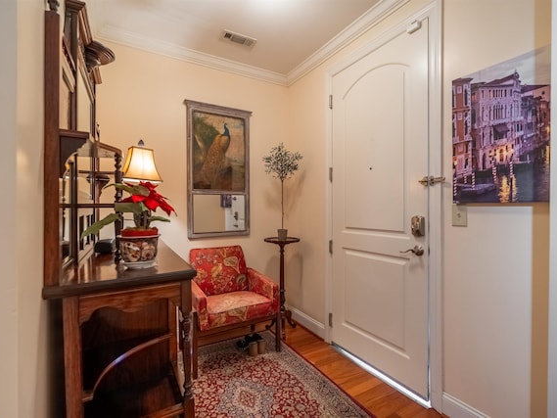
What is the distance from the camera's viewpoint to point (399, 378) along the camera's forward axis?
6.13 ft

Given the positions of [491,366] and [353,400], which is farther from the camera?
[353,400]

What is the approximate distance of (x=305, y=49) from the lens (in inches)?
102

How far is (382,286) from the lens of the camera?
6.62 feet

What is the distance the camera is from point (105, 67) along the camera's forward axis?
238 centimetres

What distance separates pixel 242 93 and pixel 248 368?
8.46 ft

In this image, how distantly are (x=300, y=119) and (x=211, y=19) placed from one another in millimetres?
1216

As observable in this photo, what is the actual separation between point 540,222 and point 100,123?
2971 mm

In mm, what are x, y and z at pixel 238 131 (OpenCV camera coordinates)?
(-412, -808, 2913)

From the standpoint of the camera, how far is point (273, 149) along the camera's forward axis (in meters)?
3.04

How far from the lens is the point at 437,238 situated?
1.65 metres

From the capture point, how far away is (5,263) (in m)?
0.71

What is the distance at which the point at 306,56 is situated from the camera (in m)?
2.72

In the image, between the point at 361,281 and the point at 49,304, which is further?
the point at 361,281

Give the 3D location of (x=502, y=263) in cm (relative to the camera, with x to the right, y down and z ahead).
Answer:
(114, 28, 136)

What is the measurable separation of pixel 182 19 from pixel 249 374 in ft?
9.03

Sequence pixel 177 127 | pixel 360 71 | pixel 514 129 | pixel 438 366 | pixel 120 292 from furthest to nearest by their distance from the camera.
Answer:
pixel 177 127
pixel 360 71
pixel 438 366
pixel 514 129
pixel 120 292

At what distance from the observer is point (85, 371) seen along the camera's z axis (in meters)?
1.17

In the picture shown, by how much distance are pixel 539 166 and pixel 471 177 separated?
295 mm

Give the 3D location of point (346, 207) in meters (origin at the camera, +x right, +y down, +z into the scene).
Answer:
(0.58, -0.02, 2.34)

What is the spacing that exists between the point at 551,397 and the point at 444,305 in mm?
597

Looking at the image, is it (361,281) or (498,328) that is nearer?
(498,328)

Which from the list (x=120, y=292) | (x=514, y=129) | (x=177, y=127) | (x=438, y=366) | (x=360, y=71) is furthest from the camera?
(x=177, y=127)
